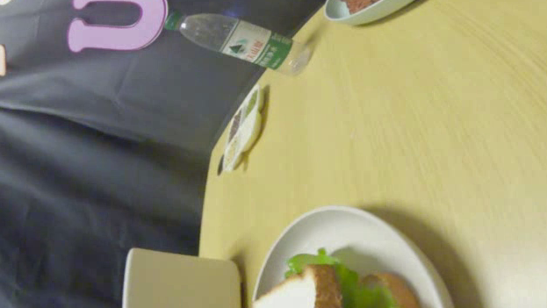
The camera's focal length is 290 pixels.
What depth would a depth sensor at the camera report for the white plate at (365, 236)?
17.4 centimeters.

which is nearer, the spot at pixel (414, 253) or the spot at pixel (345, 10)
The spot at pixel (414, 253).

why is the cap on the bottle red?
it's not red, it's green

depth from camera for the spot at pixel (168, 179)
94.5 centimeters.

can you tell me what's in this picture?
a sideways view of a light wooden table with a plate of bread and lettuce, a plastic bottle, some dishes and a cream boxy object, with dark fabric behind.

What's the camera's distance to the table at (506, 109)?
12.5 centimeters.

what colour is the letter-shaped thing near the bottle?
pinkish purple

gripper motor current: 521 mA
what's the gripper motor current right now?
the gripper motor current is 521 mA.

